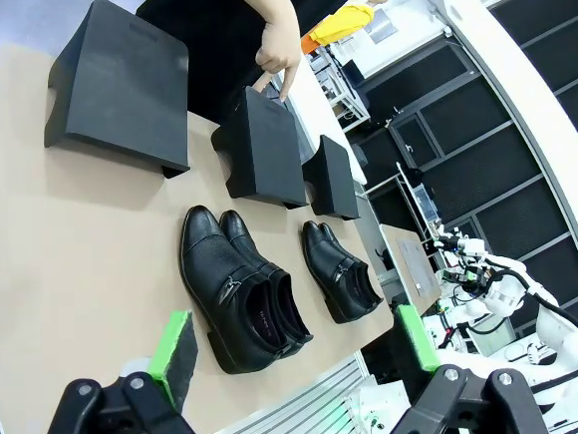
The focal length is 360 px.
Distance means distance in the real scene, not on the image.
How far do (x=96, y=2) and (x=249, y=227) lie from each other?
0.506m

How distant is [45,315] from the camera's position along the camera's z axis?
1.018 feet

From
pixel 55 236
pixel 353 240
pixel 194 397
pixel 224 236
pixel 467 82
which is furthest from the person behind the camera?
pixel 467 82

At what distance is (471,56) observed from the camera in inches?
183.08

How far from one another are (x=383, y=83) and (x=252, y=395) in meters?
5.909

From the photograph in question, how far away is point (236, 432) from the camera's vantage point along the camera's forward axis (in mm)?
610

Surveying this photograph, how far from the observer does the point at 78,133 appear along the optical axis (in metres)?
0.367

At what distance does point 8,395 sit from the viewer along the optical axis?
0.233 m

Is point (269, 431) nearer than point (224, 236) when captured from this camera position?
No

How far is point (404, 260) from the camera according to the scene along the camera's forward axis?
2230 millimetres

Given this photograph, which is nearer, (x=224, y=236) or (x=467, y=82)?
(x=224, y=236)

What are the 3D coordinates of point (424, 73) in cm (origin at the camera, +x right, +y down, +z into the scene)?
(215.2, -230.0, 519.2)

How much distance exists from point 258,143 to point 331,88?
4.135 m

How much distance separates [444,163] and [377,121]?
4.392ft

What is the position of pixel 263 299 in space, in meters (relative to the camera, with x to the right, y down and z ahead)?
(-0.036, 0.118, 0.506)

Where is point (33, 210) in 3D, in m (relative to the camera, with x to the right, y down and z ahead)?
(-0.299, -0.008, 0.348)

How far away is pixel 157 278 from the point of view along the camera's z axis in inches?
18.61

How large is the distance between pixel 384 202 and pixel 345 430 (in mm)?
4929

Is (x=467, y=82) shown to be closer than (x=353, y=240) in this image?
No

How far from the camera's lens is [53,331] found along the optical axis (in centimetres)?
31.0

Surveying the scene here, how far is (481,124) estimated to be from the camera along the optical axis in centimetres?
462.6

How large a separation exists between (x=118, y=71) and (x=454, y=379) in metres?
0.517

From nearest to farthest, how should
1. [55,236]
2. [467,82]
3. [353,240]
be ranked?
[55,236]
[353,240]
[467,82]
